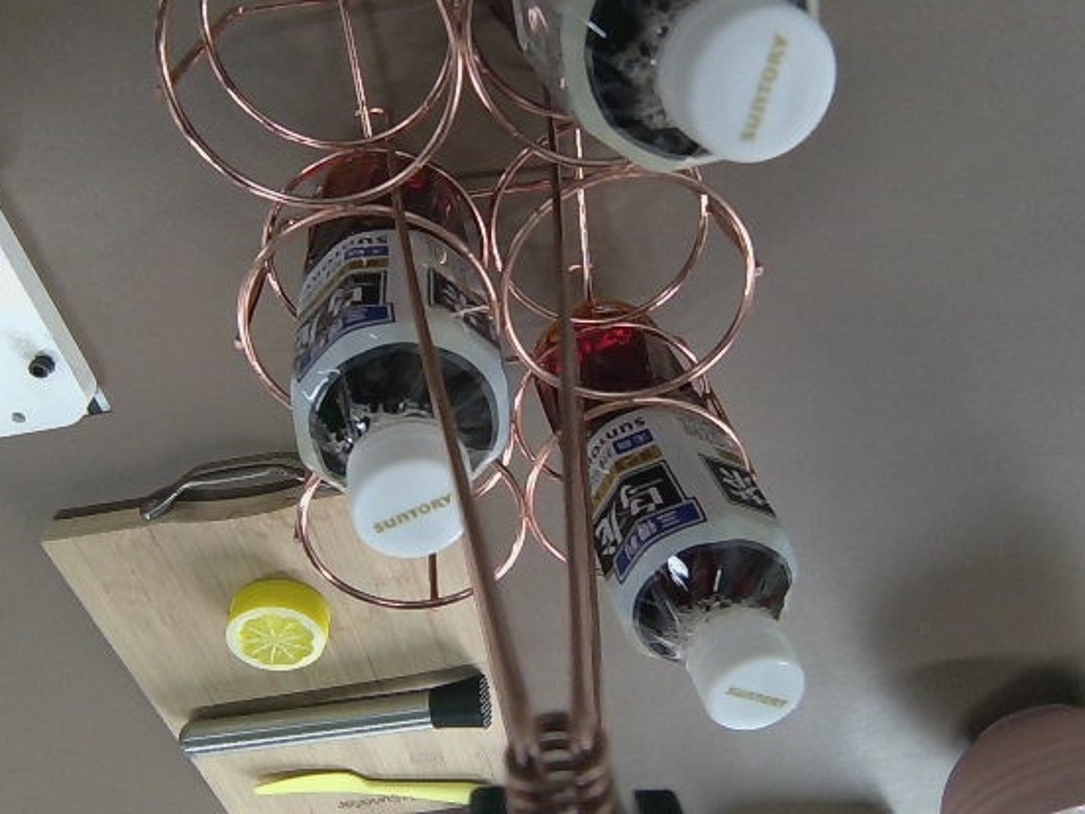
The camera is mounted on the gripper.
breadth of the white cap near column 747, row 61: 37 mm
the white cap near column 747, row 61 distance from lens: 188 mm
